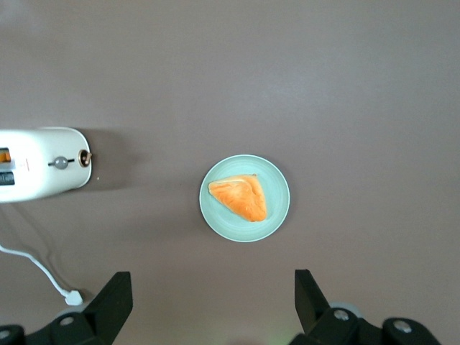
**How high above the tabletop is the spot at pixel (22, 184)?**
Its height is 16.7 cm.

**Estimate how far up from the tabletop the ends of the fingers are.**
The tips are 47.8 cm up.

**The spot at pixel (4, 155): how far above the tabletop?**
It's 17.6 cm up.

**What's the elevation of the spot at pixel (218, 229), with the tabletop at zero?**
It's 1.6 cm up.

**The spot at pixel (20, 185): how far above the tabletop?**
It's 16.7 cm up.

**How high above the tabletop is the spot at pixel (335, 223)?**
Its height is 0.0 cm.

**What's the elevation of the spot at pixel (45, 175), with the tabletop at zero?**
It's 15.3 cm up.

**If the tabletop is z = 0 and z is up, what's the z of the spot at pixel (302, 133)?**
Its height is 0.0 cm.

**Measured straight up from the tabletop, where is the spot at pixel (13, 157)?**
Its height is 17.2 cm.

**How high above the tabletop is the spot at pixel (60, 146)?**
It's 10.5 cm up.

